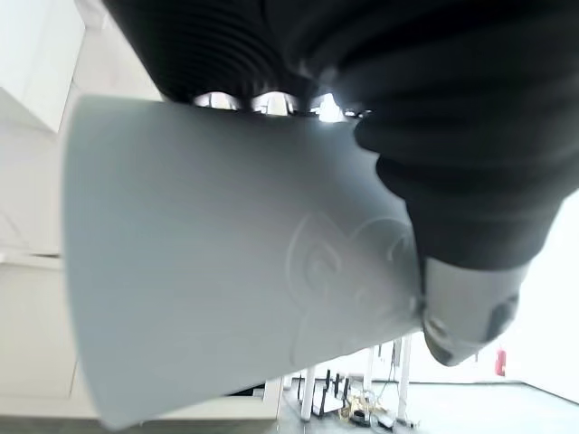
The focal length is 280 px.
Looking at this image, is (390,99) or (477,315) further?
(477,315)

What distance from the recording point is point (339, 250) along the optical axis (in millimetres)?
80

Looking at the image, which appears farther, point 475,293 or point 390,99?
point 475,293

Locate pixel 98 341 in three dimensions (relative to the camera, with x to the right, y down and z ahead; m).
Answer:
(-0.045, 0.024, 0.064)

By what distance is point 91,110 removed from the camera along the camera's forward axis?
69 millimetres

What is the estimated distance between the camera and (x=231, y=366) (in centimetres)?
7.6

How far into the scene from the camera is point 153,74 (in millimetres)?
78

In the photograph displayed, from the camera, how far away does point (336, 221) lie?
0.08 m

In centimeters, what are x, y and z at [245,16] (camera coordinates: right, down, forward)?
(-1.0, -4.4, 5.7)

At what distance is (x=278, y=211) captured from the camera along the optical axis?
0.247 ft

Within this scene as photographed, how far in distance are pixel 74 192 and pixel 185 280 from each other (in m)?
0.03

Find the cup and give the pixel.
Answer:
(226, 261)

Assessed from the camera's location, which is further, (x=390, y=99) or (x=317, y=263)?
(x=317, y=263)

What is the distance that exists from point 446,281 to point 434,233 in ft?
0.06

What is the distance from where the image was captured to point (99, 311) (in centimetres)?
6.3

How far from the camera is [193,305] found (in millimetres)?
69

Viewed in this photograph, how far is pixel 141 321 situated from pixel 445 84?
79 millimetres

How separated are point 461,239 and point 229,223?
0.06 m
